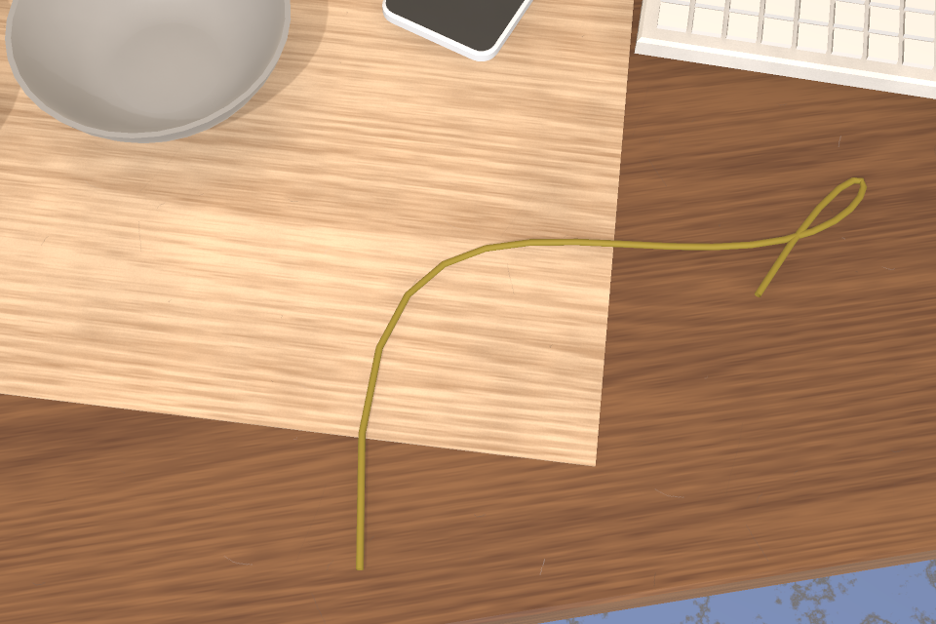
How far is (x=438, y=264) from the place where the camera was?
22.87 inches

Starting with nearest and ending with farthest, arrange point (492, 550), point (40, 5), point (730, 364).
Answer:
1. point (492, 550)
2. point (730, 364)
3. point (40, 5)

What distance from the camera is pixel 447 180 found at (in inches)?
23.83

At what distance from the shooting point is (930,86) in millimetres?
620

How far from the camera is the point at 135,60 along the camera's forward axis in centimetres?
63.2

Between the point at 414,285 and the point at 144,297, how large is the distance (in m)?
0.14

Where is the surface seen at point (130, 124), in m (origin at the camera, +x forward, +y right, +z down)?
(0.611, -0.179, -0.099)

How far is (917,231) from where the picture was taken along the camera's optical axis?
59.5cm

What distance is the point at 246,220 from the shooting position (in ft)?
1.95

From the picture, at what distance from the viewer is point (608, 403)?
55.4 centimetres

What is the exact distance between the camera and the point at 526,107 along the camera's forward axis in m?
0.62

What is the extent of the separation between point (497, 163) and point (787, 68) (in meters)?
0.17

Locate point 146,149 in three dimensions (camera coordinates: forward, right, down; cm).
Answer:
(61.2, -17.0, -8.6)

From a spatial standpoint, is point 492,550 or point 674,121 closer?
point 492,550

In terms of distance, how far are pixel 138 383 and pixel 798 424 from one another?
316 millimetres

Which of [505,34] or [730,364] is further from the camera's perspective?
[505,34]

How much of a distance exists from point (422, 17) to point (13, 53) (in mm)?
215
